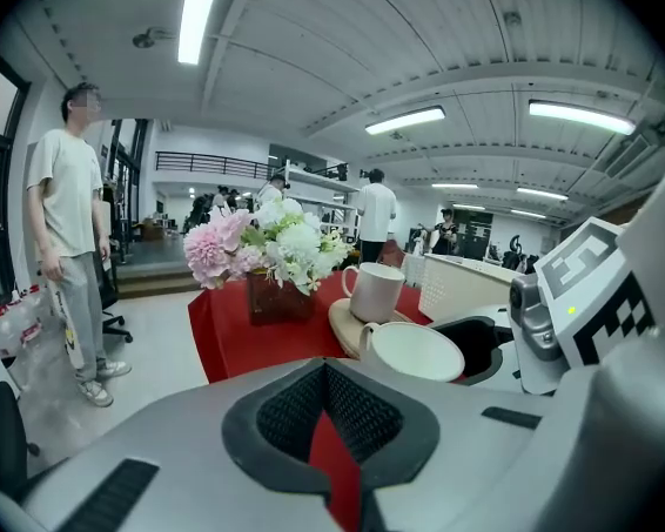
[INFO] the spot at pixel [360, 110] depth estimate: 2116 mm
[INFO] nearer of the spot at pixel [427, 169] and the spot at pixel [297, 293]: the spot at pixel [297, 293]
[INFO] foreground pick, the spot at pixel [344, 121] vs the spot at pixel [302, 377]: the spot at pixel [302, 377]
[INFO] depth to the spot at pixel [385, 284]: 282 mm
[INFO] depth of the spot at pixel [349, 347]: 238 mm
